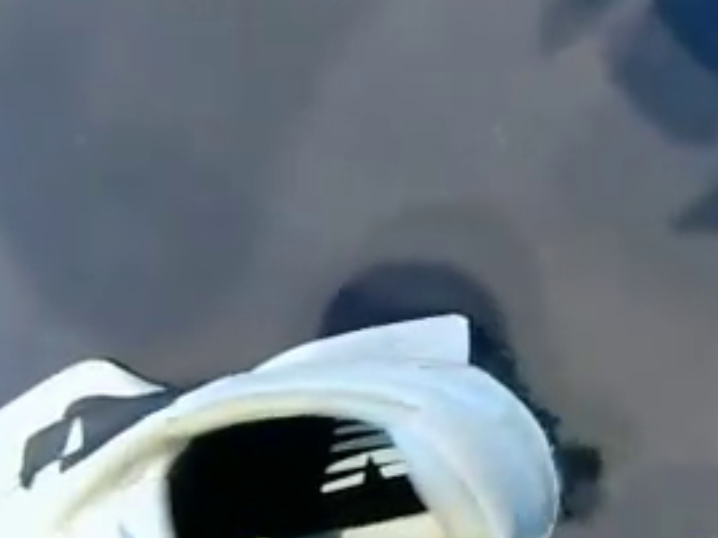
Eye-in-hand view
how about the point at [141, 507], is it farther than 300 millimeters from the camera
no
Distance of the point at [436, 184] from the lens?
214 millimeters
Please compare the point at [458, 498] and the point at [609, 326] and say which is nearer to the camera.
the point at [458, 498]
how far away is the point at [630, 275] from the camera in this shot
200 millimeters
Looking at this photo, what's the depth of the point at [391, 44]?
221 millimeters
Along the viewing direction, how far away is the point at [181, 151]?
231 millimeters
